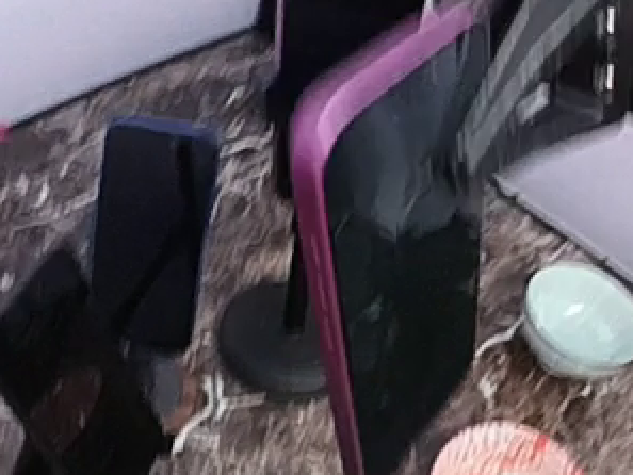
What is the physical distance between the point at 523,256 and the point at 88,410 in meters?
0.48

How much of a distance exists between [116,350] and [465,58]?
0.25 m

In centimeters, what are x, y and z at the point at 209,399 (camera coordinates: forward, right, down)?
(52.6, -7.9, 11.8)

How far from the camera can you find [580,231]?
31.74 inches

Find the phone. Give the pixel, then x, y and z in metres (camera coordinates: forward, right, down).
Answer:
(401,241), at (0.173, 0.020, 0.001)

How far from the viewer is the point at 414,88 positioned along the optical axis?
0.505ft

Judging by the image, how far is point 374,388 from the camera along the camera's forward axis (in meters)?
0.19

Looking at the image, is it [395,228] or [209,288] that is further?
[209,288]

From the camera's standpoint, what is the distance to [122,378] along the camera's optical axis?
0.36 metres

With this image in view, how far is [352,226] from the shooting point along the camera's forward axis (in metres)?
0.15

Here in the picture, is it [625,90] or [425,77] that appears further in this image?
[625,90]

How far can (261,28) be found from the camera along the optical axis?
3.147 feet

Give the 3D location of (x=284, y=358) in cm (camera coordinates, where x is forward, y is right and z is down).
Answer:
(54.2, -2.4, 9.0)

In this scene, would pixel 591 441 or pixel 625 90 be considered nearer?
pixel 625 90

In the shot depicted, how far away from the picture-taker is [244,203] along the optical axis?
682 mm

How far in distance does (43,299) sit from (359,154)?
0.21 m

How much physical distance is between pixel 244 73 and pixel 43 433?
0.60 m

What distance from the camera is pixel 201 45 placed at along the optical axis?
0.90 meters
